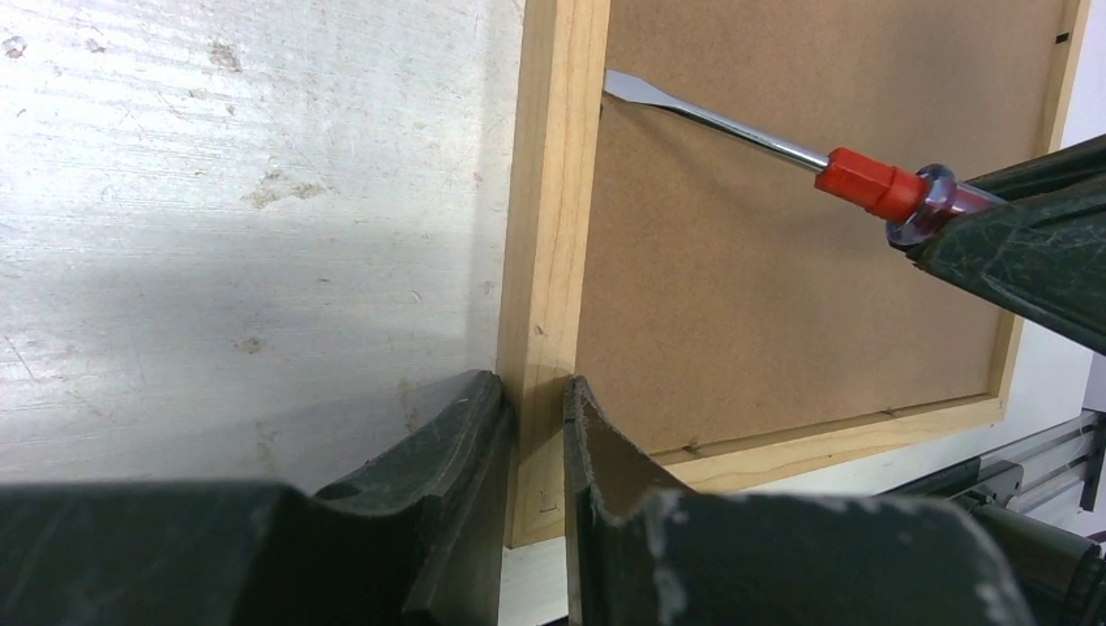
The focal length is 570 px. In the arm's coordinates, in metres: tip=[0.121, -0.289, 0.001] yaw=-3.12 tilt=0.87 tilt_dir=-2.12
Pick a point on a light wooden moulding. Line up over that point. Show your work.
Light wooden moulding: pixel (731, 466)
Where the gripper would land: (530, 384)
Gap right in the picture ~ 0.074 m
Gap up in the picture ~ -0.039 m
Picture right, in the arm's axes = (cos(yaw), sin(yaw)) = (cos(-3.12), sin(-3.12)) = (-1.000, -0.022)
Picture up, in the arm's axes = (-sin(yaw), cos(yaw)) = (0.022, -1.000)
Move = gap right * picture right + gap up * picture up = 0.074 * (-1.000, -0.022) + (-0.039) * (0.022, -1.000) = (-0.075, 0.037) m
New position = tip + move = (0.121, -0.289) + (-0.075, 0.037) = (0.046, -0.252) m
Distance to move = sqrt((-0.075)**2 + 0.037**2) = 0.084 m
Lined up before the move (within 0.02 m)? 0.084 >= 0.02, so no
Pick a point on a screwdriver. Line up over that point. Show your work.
Screwdriver: pixel (916, 201)
Where the gripper would land: (530, 384)
Gap right in the picture ~ 0.073 m
Gap up in the picture ~ 0.048 m
Picture right, in the arm's axes = (cos(yaw), sin(yaw)) = (cos(-3.12), sin(-3.12)) = (-1.000, -0.022)
Picture up, in the arm's axes = (-sin(yaw), cos(yaw)) = (0.022, -1.000)
Move = gap right * picture right + gap up * picture up = 0.073 * (-1.000, -0.022) + 0.048 * (0.022, -1.000) = (-0.072, -0.050) m
New position = tip + move = (0.121, -0.289) + (-0.072, -0.050) = (0.049, -0.339) m
Distance to move = sqrt((-0.072)**2 + (-0.050)**2) = 0.088 m
Lined up before the move (within 0.02 m)? 0.088 >= 0.02, so no
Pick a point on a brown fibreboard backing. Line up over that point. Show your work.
Brown fibreboard backing: pixel (766, 326)
Where the gripper would land: (530, 384)
Gap right in the picture ~ 0.094 m
Gap up in the picture ~ 0.006 m
Picture right, in the arm's axes = (cos(yaw), sin(yaw)) = (cos(-3.12), sin(-3.12)) = (-1.000, -0.022)
Picture up, in the arm's axes = (-sin(yaw), cos(yaw)) = (0.022, -1.000)
Move = gap right * picture right + gap up * picture up = 0.094 * (-1.000, -0.022) + 0.006 * (0.022, -1.000) = (-0.094, -0.008) m
New position = tip + move = (0.121, -0.289) + (-0.094, -0.008) = (0.027, -0.297) m
Distance to move = sqrt((-0.094)**2 + (-0.008)**2) = 0.094 m
Lined up before the move (within 0.02 m)? 0.094 >= 0.02, so no
